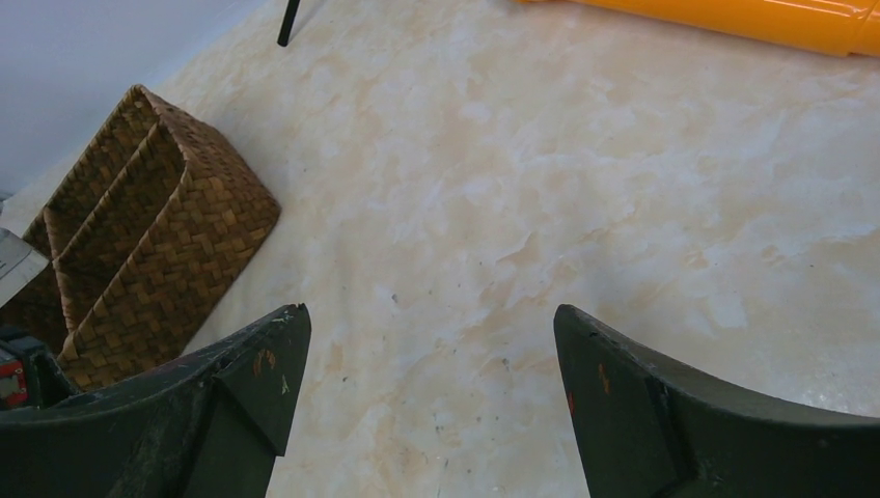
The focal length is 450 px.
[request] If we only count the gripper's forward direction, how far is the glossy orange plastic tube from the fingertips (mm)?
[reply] 118 mm
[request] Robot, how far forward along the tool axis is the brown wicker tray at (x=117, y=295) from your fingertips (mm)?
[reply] 98 mm
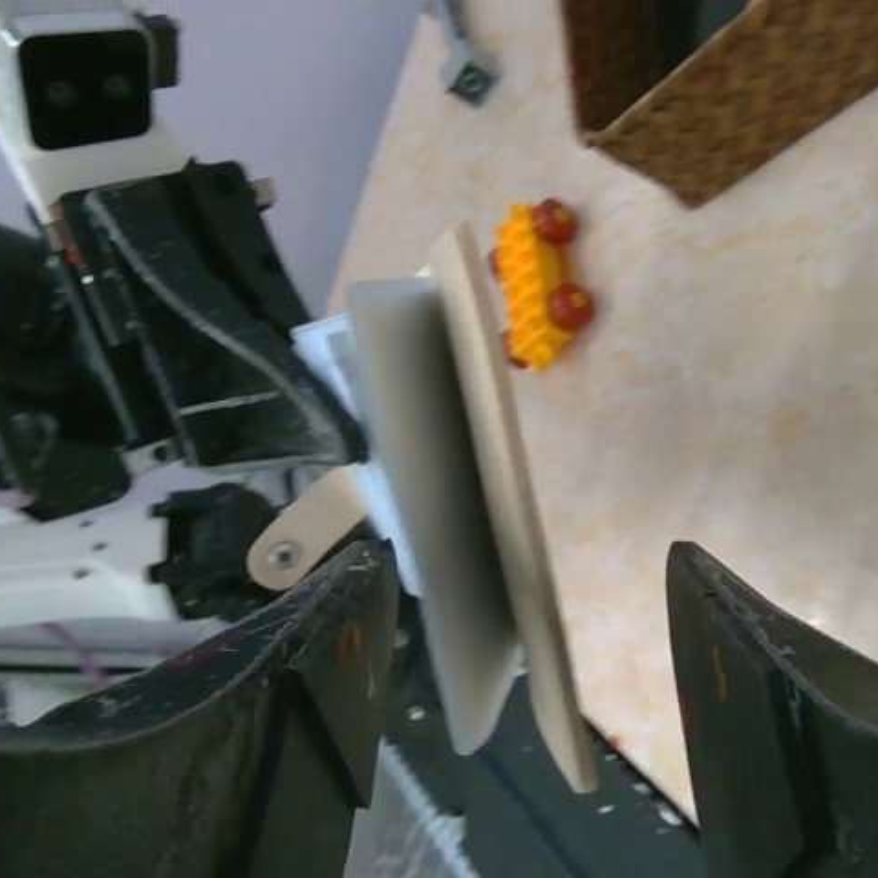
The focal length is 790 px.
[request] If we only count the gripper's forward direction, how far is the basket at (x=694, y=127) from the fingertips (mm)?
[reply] 258 mm
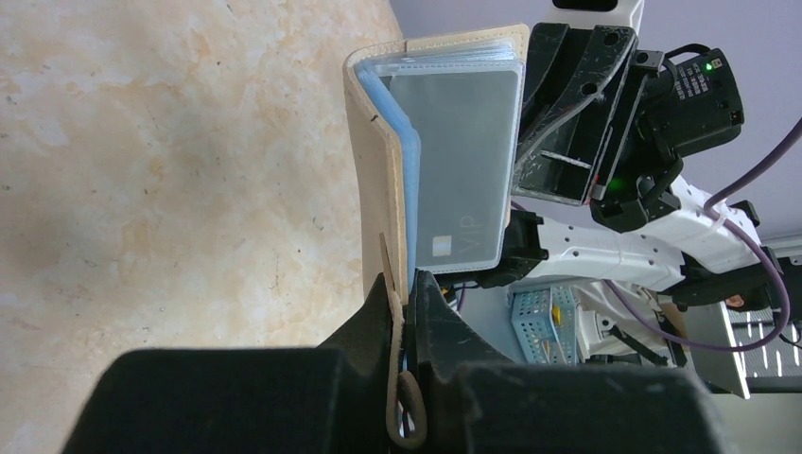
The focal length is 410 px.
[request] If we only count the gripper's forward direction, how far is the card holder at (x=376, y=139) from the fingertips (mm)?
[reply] 7 mm
